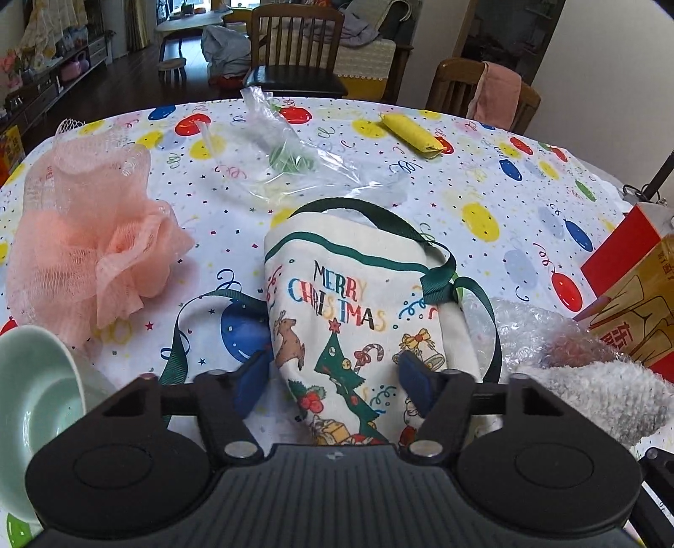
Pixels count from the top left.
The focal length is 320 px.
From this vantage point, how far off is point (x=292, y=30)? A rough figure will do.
117 centimetres

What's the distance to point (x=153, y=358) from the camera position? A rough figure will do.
16 centimetres

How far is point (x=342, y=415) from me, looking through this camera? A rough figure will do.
13 centimetres

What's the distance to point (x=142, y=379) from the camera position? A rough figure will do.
8 centimetres

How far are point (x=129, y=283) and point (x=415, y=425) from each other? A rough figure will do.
17 centimetres

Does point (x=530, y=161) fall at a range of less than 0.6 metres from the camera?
yes

